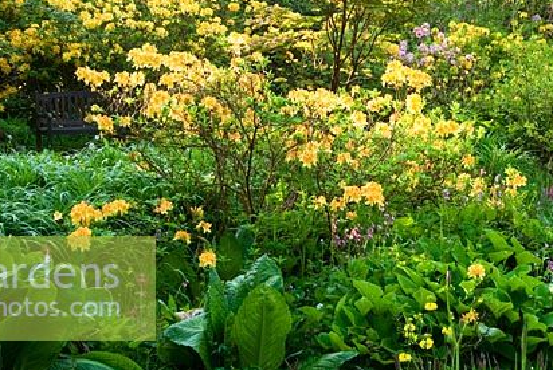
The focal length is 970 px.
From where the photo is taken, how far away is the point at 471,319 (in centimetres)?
400

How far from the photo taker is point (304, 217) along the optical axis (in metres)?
5.12

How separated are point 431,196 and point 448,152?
1.05 ft

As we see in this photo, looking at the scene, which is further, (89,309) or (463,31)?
(463,31)

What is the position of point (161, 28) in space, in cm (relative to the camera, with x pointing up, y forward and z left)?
(164, 1041, 119)

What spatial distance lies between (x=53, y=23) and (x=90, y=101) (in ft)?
4.79

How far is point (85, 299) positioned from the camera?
13.8 feet

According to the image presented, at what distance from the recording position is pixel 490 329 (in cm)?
405

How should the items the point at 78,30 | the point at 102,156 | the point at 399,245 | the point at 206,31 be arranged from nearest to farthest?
the point at 399,245 < the point at 102,156 < the point at 206,31 < the point at 78,30

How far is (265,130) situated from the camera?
17.0 feet

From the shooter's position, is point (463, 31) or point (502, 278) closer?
point (502, 278)

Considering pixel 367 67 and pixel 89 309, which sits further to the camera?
pixel 367 67

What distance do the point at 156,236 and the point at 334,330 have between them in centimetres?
136

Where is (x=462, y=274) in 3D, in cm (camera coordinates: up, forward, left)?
(-41, 444, -86)

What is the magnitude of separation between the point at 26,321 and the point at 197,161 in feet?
7.39

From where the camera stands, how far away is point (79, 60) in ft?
36.2

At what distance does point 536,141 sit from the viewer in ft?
28.3

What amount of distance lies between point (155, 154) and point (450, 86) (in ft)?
16.1

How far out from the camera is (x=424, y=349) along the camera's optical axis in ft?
13.2

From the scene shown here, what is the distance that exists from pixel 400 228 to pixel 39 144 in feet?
17.0

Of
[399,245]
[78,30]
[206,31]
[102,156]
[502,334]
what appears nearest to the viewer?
[502,334]

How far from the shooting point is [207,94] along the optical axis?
5.08 metres

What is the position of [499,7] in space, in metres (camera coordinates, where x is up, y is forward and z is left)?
(2.31, 12.42, -2.89)
